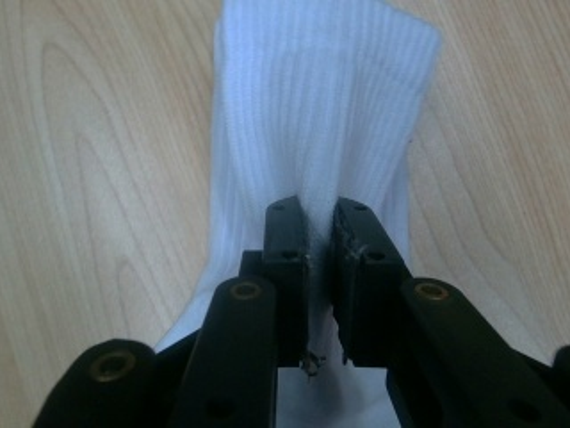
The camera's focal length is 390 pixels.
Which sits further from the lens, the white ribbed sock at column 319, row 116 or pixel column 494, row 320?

pixel column 494, row 320

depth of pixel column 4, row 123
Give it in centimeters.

approximately 14.2 cm

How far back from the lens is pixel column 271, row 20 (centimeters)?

approximately 11.7 cm

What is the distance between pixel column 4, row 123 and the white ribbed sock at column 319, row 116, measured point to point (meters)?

approximately 0.119 m

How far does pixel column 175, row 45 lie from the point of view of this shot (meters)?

approximately 0.147 m

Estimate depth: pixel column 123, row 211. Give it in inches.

approximately 5.5 in

